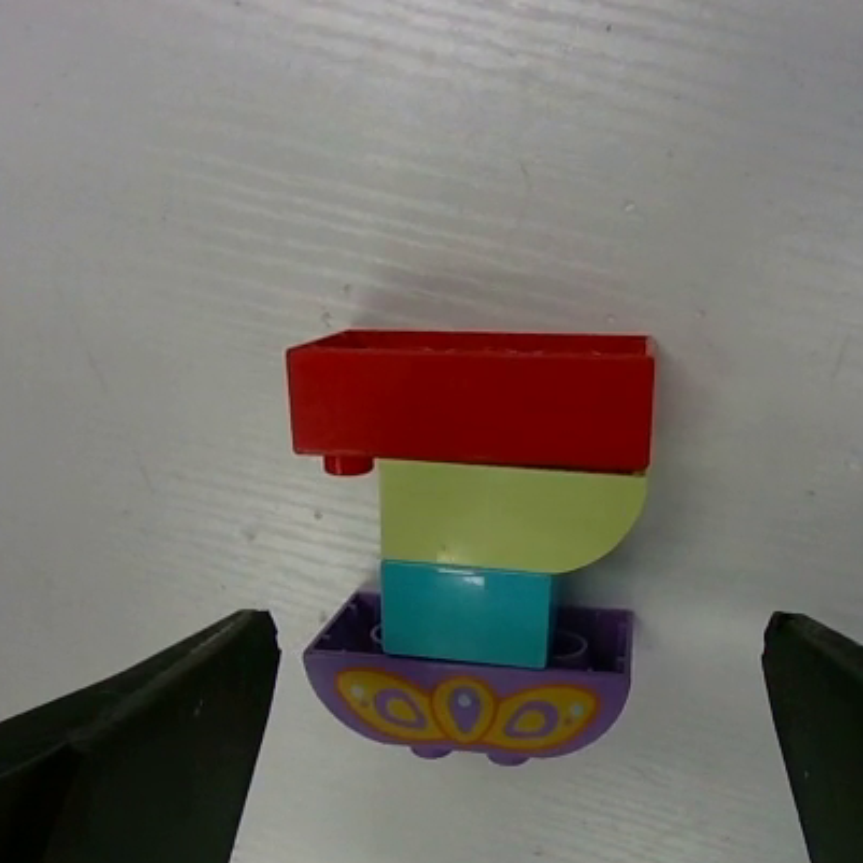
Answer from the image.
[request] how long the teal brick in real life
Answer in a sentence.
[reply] In real life, the teal brick is about 1.2 in long.
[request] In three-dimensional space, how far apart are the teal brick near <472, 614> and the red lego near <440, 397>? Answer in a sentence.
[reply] The actual distance between the teal brick near <472, 614> and the red lego near <440, 397> is close to 1.6 in.
